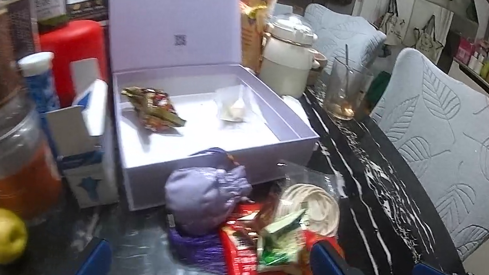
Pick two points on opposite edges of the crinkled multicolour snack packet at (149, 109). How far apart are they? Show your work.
Actual size ≈ 4.9 cm
Edges: (138, 117), (169, 96)
Size in pixels = sqrt((169 - 138)^2 + (117 - 96)^2) = 37 px
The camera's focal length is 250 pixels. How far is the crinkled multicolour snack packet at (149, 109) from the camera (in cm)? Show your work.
Depth = focal length * actual size / size in pixels = 250 * 4.9 / 37 = 33.1 cm
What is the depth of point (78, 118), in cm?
16.7
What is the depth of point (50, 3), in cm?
19.2
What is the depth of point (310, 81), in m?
0.525
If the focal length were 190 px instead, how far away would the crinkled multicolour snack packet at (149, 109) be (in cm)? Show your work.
Depth = focal length * actual size / size in pixels = 190 * 4.9 / 37 = 25.2 cm
